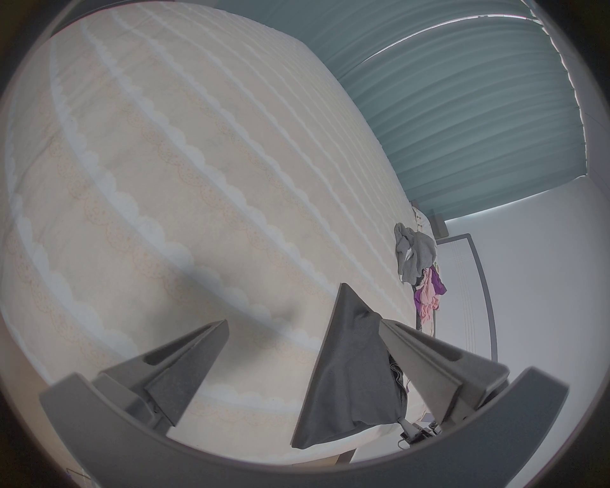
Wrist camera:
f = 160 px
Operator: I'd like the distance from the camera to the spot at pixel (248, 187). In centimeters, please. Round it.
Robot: 16
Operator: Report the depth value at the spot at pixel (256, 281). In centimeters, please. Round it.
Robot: 15
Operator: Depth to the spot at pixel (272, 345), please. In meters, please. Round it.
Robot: 0.14
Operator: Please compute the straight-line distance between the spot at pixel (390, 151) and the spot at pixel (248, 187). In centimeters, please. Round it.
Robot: 156
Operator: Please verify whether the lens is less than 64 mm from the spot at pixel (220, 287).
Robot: no
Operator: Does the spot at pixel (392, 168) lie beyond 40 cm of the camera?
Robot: yes
